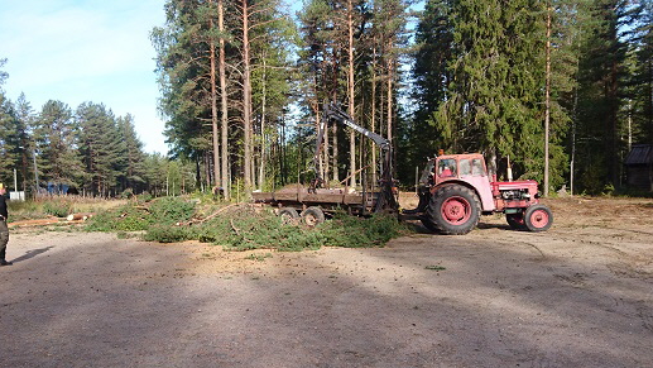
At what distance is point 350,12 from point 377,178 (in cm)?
1794

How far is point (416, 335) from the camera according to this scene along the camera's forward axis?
17.4 feet

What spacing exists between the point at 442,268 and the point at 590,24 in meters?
35.5

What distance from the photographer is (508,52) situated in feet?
93.8

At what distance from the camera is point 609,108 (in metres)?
39.8

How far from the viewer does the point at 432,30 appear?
37802mm

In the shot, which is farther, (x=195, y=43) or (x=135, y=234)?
(x=195, y=43)

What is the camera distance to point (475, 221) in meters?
15.0

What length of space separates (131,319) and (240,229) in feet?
24.4

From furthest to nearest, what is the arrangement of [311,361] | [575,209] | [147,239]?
1. [575,209]
2. [147,239]
3. [311,361]

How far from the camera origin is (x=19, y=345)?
4943mm

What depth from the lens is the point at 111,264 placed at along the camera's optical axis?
1045 cm

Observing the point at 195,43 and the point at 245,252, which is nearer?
the point at 245,252

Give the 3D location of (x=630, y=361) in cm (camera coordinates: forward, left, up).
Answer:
(456, -296, -174)

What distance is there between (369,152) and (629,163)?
21.8 metres

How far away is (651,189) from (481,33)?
66.7 ft

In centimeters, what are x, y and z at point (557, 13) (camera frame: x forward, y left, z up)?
(3131, -1508, 1116)

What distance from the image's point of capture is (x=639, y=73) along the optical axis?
3759 centimetres

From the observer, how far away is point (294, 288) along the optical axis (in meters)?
7.81

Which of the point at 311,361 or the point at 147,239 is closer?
the point at 311,361

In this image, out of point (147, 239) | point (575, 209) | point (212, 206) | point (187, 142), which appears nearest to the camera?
point (147, 239)

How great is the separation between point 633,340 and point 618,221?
52.0 feet

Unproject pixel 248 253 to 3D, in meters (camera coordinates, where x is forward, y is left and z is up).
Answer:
(11.98, 2.13, -1.88)
